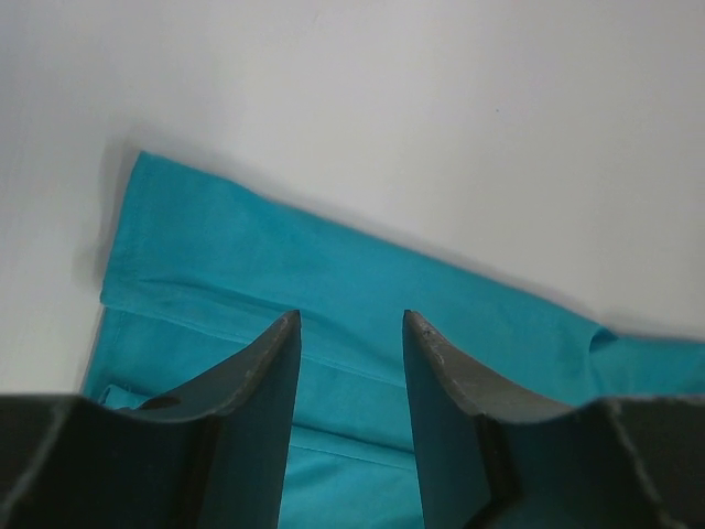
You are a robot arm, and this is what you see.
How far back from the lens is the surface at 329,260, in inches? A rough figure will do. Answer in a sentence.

The depth of the surface at 329,260 is 11 inches.

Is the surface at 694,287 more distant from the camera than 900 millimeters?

nope

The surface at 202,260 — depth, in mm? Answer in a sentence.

From the lens, the surface at 202,260 is about 264 millimeters away.

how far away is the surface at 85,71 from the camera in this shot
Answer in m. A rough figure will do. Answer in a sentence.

Along the camera's viewing axis, the surface at 85,71 is 0.24 meters out.

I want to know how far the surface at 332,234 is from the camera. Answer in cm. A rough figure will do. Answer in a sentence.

Measured from the camera, the surface at 332,234 is 29 centimeters away.

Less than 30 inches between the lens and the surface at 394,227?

yep

